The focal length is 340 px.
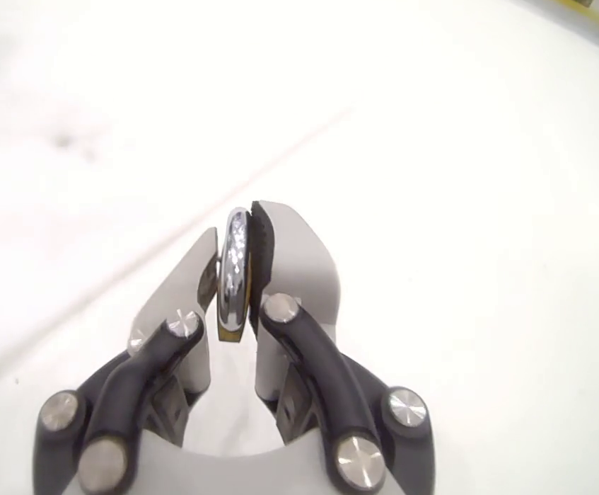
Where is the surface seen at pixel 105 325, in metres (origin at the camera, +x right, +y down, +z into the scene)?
(-0.108, 0.044, 0.177)

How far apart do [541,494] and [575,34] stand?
0.379 meters

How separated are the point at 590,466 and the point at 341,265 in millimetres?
163

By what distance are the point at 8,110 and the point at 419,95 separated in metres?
0.320

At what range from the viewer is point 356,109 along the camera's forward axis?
0.856 feet

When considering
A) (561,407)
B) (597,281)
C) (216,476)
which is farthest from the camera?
(597,281)

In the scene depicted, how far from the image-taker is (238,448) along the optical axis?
6.71 inches

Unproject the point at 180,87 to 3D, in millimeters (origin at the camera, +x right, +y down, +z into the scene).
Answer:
(-92, -127, 251)

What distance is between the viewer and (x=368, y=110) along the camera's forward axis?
10.30 inches

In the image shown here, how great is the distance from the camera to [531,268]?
0.225m

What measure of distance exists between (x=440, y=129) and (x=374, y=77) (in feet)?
0.220

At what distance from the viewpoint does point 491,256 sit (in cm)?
22.6

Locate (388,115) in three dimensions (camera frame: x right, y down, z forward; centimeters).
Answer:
(6.7, -10.0, 26.2)

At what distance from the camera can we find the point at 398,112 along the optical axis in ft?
0.865

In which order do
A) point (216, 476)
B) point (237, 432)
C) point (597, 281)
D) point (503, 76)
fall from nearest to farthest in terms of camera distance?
point (216, 476) → point (237, 432) → point (597, 281) → point (503, 76)

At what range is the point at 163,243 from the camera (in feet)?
0.660

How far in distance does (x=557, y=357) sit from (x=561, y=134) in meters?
0.168

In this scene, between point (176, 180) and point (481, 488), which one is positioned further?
point (176, 180)

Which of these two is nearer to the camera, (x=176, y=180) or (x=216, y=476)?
(x=216, y=476)

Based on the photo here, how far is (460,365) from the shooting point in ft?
0.652

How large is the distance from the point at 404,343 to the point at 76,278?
193 mm

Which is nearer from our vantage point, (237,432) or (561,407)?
(237,432)

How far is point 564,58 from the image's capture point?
1.009ft
